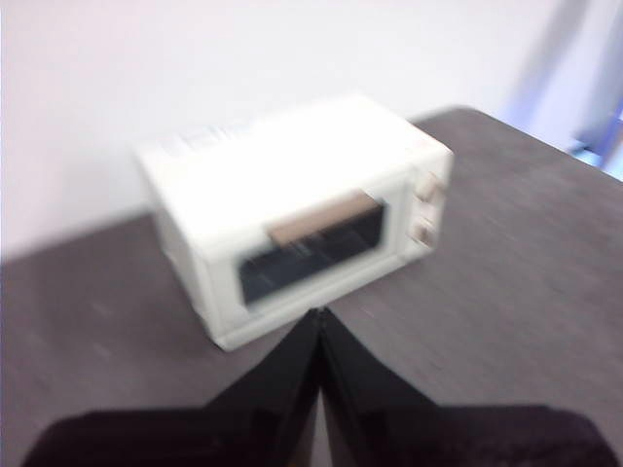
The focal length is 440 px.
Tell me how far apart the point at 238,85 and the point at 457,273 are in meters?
0.50

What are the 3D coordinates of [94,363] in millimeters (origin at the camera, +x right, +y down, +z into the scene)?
(-293, 170, 583)

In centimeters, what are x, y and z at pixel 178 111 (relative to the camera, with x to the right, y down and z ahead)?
(-24.2, -21.2, 76.5)

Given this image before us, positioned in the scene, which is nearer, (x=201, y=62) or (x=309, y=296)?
(x=309, y=296)

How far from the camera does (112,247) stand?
0.76 metres

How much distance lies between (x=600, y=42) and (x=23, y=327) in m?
1.64

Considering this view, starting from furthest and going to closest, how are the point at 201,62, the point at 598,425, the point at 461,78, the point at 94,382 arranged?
the point at 461,78 → the point at 201,62 → the point at 94,382 → the point at 598,425

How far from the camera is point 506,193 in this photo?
861 millimetres

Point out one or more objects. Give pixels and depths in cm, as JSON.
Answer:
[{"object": "oven", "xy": [292, 165], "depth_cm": 55.5}]

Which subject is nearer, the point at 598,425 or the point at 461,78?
the point at 598,425

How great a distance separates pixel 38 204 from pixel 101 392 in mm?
355

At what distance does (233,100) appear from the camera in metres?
0.81

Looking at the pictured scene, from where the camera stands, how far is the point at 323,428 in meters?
0.52

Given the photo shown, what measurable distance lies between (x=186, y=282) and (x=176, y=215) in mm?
163

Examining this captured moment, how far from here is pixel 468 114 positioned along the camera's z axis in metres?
1.11

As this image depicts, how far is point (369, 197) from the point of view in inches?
20.75

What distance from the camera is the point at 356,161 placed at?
22.10 inches

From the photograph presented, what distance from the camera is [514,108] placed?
1.30m
